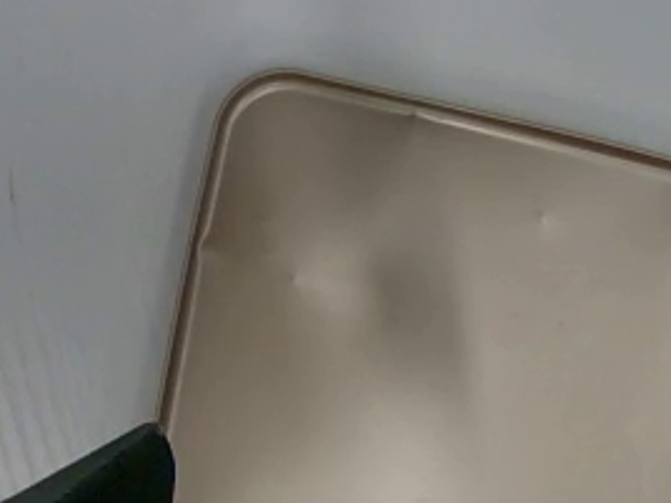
Query: How much distance separates the camera from pixel 189,289, in cm? Round it. Write numbers in words.
Result: thirty-one centimetres
Query: How much distance separates the camera from pixel 281,211, in cm? Round it. Write numbers in words.
Result: thirty-one centimetres
Query: What is the depth value of pixel 264,479, in cm? Round it. Write numbers in words.
Result: thirty-one centimetres
